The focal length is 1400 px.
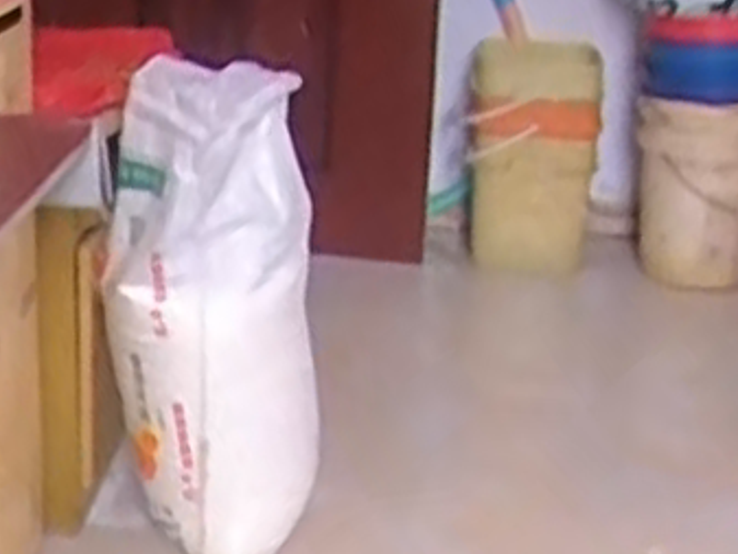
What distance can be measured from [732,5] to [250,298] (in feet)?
3.776

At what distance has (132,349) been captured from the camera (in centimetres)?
186.9

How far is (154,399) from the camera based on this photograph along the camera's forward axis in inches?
74.05

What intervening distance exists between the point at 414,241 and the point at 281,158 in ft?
3.424

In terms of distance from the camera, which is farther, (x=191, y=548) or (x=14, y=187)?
(x=191, y=548)

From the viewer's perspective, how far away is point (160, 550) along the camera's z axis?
1.971m

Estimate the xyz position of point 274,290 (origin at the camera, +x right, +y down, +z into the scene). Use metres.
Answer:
(-0.125, 0.017, 1.860)

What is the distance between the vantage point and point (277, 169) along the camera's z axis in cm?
183.1

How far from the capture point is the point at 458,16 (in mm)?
2703

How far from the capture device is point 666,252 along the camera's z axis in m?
2.796

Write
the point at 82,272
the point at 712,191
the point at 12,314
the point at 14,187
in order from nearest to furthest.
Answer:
the point at 14,187 → the point at 12,314 → the point at 82,272 → the point at 712,191

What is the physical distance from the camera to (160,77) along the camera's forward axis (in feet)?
5.822

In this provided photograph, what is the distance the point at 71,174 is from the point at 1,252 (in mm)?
245

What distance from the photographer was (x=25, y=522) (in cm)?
185.3

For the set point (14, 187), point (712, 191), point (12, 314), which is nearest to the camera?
point (14, 187)

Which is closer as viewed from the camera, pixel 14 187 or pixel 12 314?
pixel 14 187

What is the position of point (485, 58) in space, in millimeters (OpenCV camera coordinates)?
(230, -435, 2774)

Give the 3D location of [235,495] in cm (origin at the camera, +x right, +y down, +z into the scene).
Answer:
(-18.3, 29.8, 192.0)

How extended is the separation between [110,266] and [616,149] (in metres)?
1.211

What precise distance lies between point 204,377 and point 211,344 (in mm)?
47

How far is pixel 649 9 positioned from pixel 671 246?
47.6 centimetres

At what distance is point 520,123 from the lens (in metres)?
2.614
